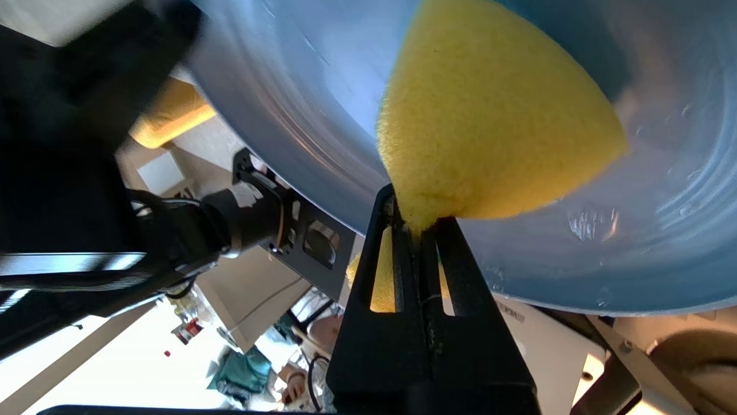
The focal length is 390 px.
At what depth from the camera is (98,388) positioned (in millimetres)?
2971

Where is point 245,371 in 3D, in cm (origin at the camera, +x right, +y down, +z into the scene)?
(-112.8, 149.8, 354.8)

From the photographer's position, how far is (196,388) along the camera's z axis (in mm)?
3431

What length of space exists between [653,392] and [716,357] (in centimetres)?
77.3

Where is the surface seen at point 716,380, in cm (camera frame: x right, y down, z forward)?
(76.5, 38.0, 83.5)

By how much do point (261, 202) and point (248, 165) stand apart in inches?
2.73

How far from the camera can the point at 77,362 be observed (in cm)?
293.3

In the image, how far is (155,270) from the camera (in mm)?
383

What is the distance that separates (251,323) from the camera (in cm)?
156.6

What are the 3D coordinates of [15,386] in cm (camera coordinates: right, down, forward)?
(-250.5, 127.3, 276.1)

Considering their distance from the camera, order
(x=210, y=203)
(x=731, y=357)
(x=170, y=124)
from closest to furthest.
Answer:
(x=210, y=203) < (x=731, y=357) < (x=170, y=124)

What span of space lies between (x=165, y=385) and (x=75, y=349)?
74.0cm

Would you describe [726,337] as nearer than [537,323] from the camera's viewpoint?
No

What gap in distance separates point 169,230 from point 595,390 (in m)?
0.448

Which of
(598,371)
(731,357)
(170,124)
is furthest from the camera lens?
(170,124)

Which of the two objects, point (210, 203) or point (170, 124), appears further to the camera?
point (170, 124)

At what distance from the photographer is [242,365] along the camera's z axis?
140.88 inches

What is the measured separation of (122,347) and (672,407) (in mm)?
3656

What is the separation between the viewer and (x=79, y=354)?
9.703ft

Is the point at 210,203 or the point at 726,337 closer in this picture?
the point at 210,203

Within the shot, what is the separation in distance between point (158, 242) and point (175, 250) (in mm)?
19

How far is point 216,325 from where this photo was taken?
1525 millimetres

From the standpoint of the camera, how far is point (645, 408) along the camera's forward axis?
1.088 feet
